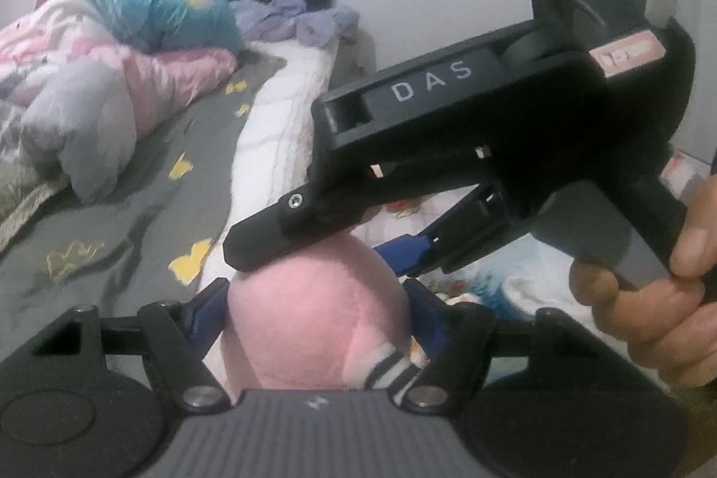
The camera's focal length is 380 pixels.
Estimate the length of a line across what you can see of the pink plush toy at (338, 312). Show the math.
True size ≈ 6.2 cm
Edges: (227, 317), (408, 309)
Size in pixels = sqrt((408 - 227)^2 + (317 - 309)^2) = 181 px
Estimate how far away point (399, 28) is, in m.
1.83
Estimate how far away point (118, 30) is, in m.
0.87
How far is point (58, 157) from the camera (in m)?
0.46
